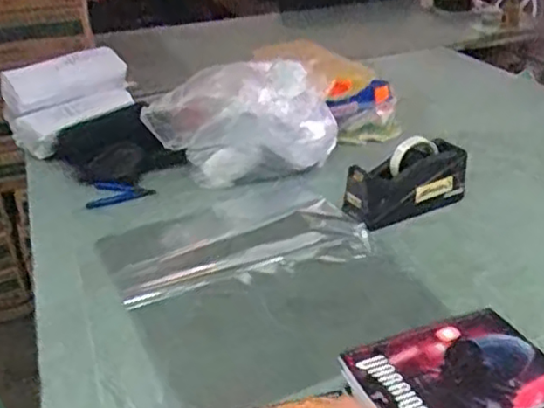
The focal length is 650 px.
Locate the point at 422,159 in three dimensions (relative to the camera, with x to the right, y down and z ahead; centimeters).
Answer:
(25.4, -7.5, 109.5)

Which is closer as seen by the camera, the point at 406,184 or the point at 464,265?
the point at 464,265

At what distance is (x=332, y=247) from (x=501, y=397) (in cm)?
42.5

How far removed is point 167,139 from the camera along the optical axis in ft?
4.339

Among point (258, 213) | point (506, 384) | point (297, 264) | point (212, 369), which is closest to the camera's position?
point (506, 384)

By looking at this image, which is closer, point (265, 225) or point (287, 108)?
point (265, 225)

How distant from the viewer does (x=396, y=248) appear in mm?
1017

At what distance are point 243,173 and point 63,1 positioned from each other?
5.765 feet

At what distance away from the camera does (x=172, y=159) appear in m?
1.308

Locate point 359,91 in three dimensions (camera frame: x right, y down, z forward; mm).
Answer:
(200, -258, 1483)

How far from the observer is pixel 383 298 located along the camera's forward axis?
2.971 ft

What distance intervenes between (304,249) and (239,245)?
0.105 m

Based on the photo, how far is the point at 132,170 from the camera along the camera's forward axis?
4.425 feet

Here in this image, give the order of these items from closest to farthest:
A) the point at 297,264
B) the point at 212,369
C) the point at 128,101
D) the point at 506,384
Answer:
1. the point at 506,384
2. the point at 212,369
3. the point at 297,264
4. the point at 128,101

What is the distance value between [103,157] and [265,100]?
1.343ft

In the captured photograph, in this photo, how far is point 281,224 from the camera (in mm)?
1080

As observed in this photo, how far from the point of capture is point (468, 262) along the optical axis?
0.952m

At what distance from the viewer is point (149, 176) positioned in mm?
1319

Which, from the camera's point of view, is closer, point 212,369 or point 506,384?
point 506,384

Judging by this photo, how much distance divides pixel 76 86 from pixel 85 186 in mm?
467

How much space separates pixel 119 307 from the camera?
954mm

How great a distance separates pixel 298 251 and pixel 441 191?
0.897ft

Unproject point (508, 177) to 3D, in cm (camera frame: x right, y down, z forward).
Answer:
(42.9, -4.8, 117.2)
